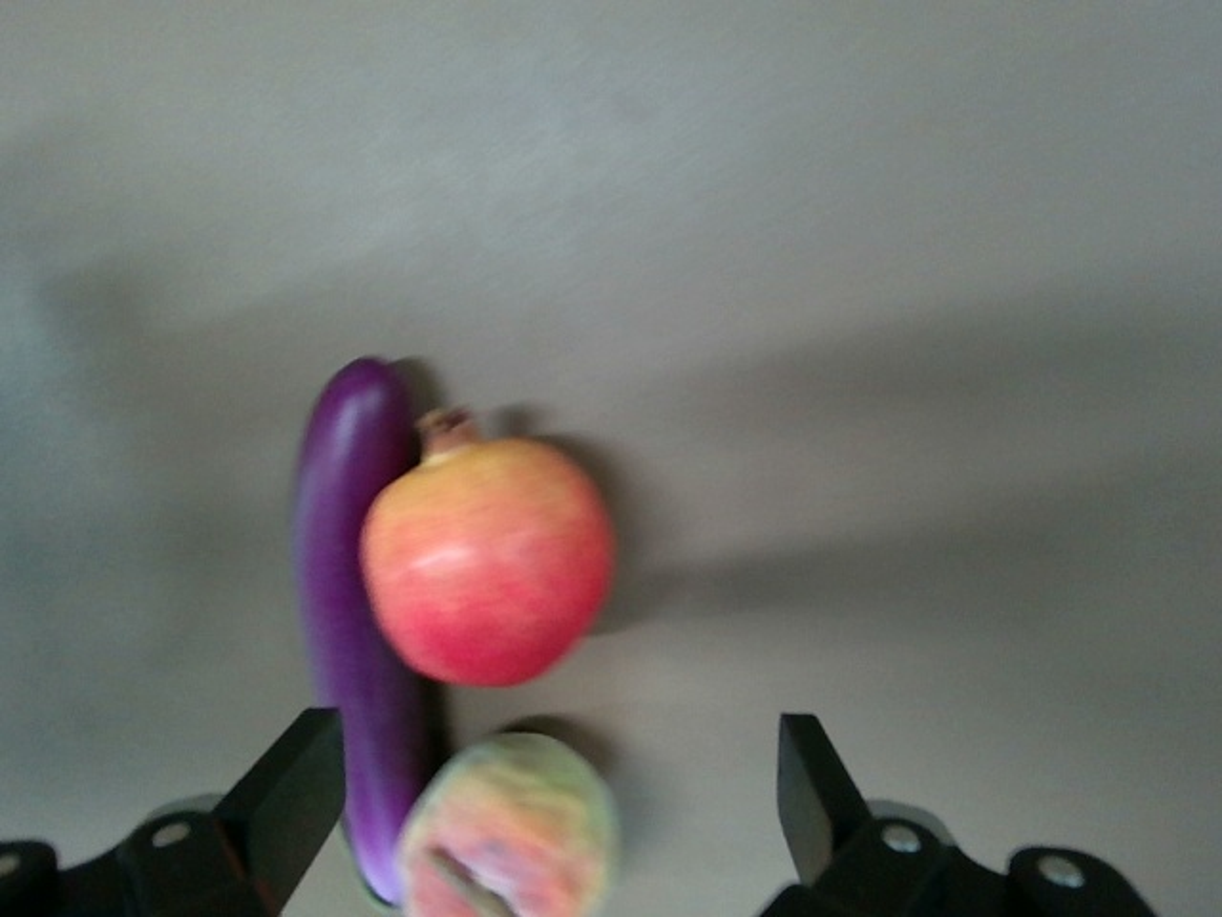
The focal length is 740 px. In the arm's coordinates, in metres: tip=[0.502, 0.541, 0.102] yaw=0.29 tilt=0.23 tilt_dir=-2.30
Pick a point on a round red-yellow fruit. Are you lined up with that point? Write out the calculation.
Round red-yellow fruit: pixel (489, 543)
Spot straight below the gripper: (642, 559)
Error right in the image ≈ -0.032 m
Error up in the image ≈ 0.027 m
Image right, in the arm's axes = (cos(yaw), sin(yaw)) = (cos(0.29), sin(0.29)) = (0.958, 0.286)
Image up, in the arm's axes = (-sin(yaw), cos(yaw)) = (-0.286, 0.958)
Move = error right * image right + error up * image up = -0.032 * (0.958, 0.286) + 0.027 * (-0.286, 0.958) = (-0.038, 0.017) m
Goal = tip + move = (0.502, 0.541) + (-0.038, 0.017) = (0.464, 0.558) m
Length of the move = sqrt((-0.038)^2 + 0.017^2) = 0.042 m
Lined up (within 0.02 m)? 0.042 >= 0.02, so no
